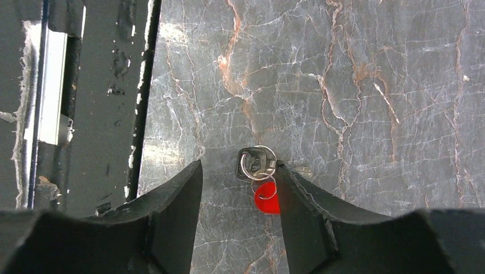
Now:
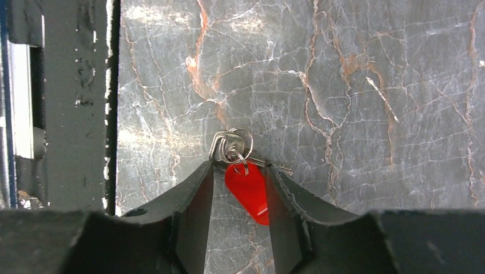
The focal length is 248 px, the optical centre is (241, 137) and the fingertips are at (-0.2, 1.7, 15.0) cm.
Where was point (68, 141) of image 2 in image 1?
[96, 129]
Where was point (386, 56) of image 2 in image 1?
[390, 66]
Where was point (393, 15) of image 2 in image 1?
[397, 32]
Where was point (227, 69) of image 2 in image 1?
[255, 69]
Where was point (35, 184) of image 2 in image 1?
[55, 170]
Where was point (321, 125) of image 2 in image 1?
[334, 124]
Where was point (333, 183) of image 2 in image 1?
[343, 177]
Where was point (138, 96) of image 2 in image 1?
[169, 88]
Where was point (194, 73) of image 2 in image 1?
[225, 70]
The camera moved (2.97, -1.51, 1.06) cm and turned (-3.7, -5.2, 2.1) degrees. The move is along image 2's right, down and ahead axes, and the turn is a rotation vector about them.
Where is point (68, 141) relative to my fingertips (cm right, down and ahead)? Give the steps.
Match in image 1: (96, 129)
Lens distortion: small
With the camera's turn undone = (96, 129) rotated by (3.7, 5.2, -2.1) degrees = (124, 118)
Disparity in x = 124 - 68 = 56 px
Pixels from centre = 124 - 241 = -117 px
Depth = (focal length × move right - pixels from centre × move ahead) / disparity = (248 × 2.97 - (-117) × 1.06) / 56 = (736.56 - (-124.02)) / 56 = 860.58 / 56 = 15.4 cm
Right of the camera = (x - centre x) × depth / focal length = (68 - 241) × 15.4 / 248 = -10.7 cm
Down from the camera = (y - centre y) × depth / focal length = (141 - 137) × 15.4 / 248 = 0.2 cm
From the fingertips = (right, down, depth) - fingertips = (-10.7, 0.2, 15.4) - (-0.2, 1.7, 15.0) = (-10.5, -1.5, 0.4) cm
Between the fingers? no
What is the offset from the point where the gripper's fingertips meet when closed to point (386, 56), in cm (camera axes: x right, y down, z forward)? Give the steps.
Match in image 1: (390, 66)
Lens distortion: small
With the camera's turn undone = (390, 66) rotated by (3.7, 5.2, -2.1) degrees = (423, 37)
Disparity in x = 423 - 386 = 37 px
Pixels from centre = 423 - 241 = 182 px
Depth = (focal length × move right - pixels from centre × move ahead) / disparity = (248 × 2.97 - 182 × 1.06) / 37 = (736.56 - 192.92) / 37 = 543.64 / 37 = 14.7 cm
Right of the camera = (x - centre x) × depth / focal length = (386 - 241) × 14.7 / 248 = 8.6 cm
Down from the camera = (y - centre y) × depth / focal length = (56 - 137) × 14.7 / 248 = -4.8 cm
From the fingertips = (right, down, depth) - fingertips = (8.6, -4.8, 14.7) - (-0.2, 1.7, 15.0) = (8.8, -6.5, -0.3) cm
Between the fingers? no
